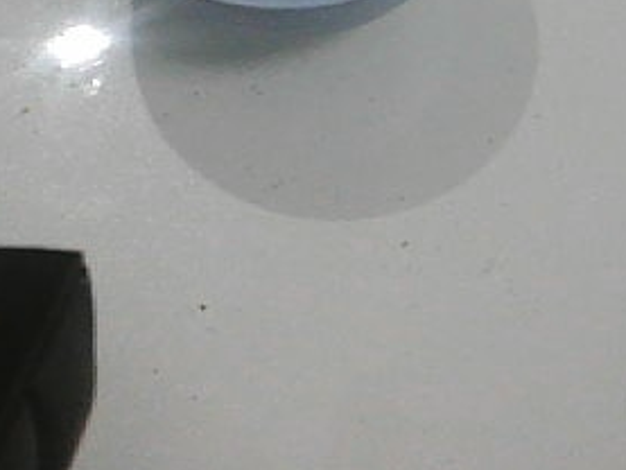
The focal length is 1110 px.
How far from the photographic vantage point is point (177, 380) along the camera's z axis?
32.7cm

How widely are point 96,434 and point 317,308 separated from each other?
7.0 cm

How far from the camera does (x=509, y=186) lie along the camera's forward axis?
347mm

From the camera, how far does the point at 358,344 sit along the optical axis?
33.1 cm

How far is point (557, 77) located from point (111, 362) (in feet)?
0.545

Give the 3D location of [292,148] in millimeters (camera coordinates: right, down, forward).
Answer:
(-7, -27, 352)

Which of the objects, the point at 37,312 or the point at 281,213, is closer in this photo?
the point at 37,312

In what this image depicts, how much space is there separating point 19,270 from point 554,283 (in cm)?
25.0

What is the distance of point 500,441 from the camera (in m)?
0.321

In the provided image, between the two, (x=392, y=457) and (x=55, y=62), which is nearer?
(x=392, y=457)

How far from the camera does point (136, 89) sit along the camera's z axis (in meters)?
0.359

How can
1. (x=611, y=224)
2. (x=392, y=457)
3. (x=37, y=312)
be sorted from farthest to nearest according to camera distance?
(x=611, y=224) → (x=392, y=457) → (x=37, y=312)

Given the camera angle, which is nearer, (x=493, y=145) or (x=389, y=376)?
(x=389, y=376)

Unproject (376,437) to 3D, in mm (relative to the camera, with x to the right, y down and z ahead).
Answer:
(18, 56, 322)

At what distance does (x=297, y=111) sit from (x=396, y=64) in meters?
0.037

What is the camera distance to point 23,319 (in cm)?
10.2

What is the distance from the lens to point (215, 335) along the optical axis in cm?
33.1

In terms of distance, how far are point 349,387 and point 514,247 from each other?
6.6 cm

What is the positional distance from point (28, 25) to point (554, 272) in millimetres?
188

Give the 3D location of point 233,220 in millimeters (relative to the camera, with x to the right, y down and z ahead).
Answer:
(-24, -5, 343)

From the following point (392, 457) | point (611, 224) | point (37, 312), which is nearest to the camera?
point (37, 312)

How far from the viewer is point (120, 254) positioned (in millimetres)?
340

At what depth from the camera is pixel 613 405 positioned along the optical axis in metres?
0.325
